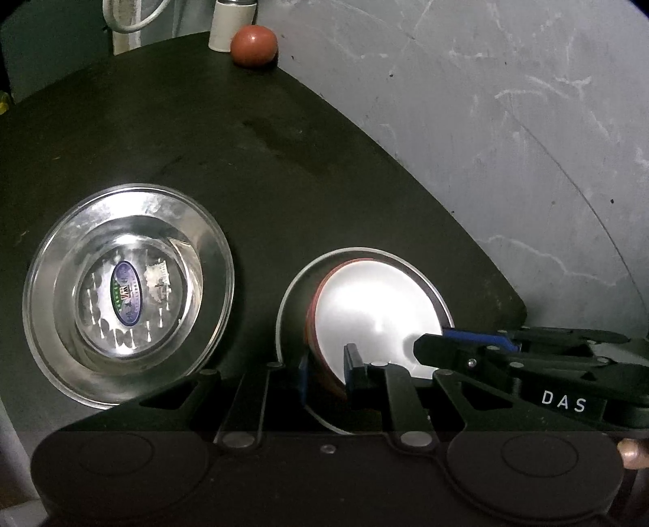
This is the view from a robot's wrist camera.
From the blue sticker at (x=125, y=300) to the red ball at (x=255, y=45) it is 15 inches.
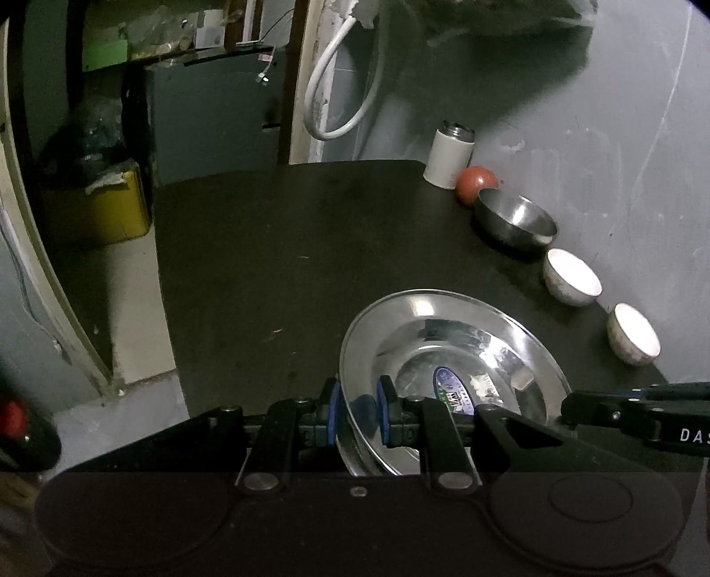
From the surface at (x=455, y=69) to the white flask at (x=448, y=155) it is 7 inches.
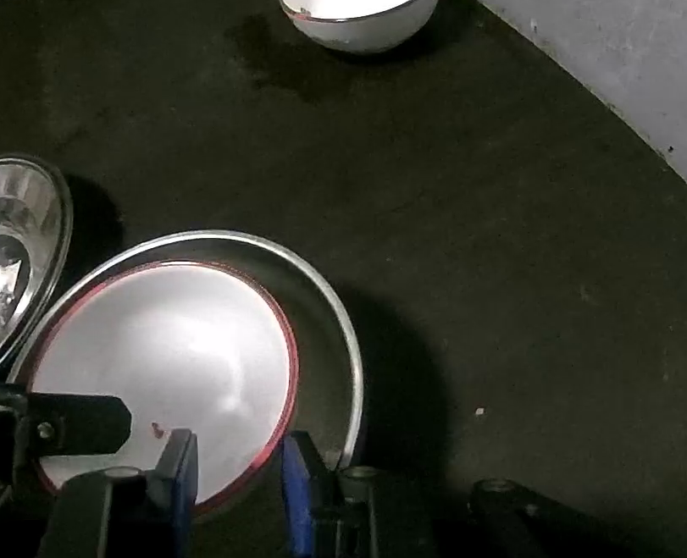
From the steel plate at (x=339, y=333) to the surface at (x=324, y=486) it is 3 inches.
